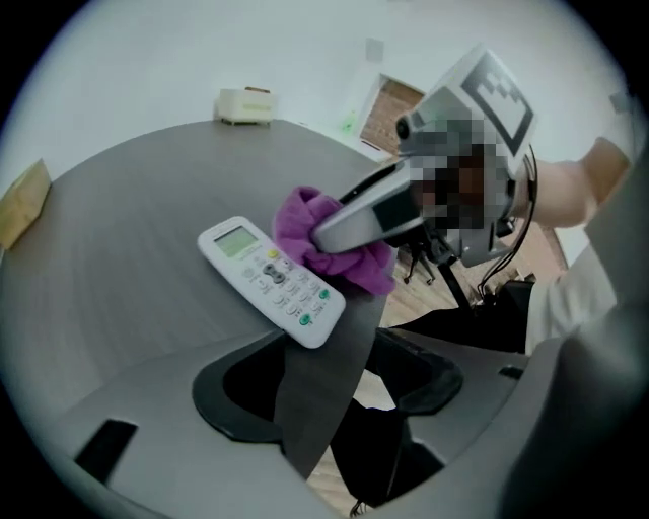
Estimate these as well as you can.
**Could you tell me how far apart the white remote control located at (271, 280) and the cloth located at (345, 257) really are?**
6.4cm.

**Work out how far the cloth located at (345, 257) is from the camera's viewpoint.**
13.3cm.

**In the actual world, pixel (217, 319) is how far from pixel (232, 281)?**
3.2cm.

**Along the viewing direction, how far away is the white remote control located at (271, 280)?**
10.7cm.

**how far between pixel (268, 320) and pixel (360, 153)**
79.9cm.

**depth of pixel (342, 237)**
11.5cm.

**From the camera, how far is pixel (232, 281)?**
9.8cm.

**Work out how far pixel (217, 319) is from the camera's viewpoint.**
9.3cm.

